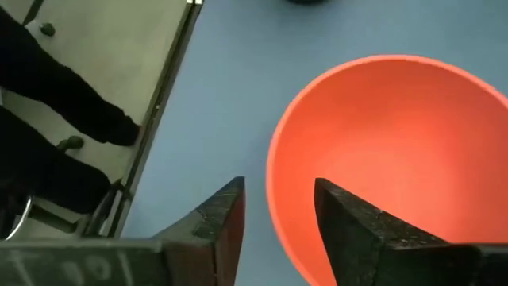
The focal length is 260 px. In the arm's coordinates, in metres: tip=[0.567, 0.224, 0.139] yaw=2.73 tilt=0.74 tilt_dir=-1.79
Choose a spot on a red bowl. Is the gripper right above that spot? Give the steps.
Red bowl: at (381, 151)
Where the gripper would land: (284, 202)
Offset right in the image ≈ 0.078 m
Offset up in the image ≈ 0.048 m
Image right, in the arm's axes = (cos(yaw), sin(yaw)) = (cos(2.73), sin(2.73)) = (-0.916, 0.400)
Image up, in the arm's axes = (-sin(yaw), cos(yaw)) = (-0.400, -0.916)
Move = offset right × image right + offset up × image up = 0.078 × (-0.916, 0.400) + 0.048 × (-0.400, -0.916) = (-0.091, -0.013) m
New position = tip + move = (0.567, 0.224) + (-0.091, -0.013) = (0.476, 0.211) m
Length of the move = √((-0.091)² + (-0.013)²) = 0.092 m
Lined up (within 0.02 m)? 0.092 ≥ 0.02, so no
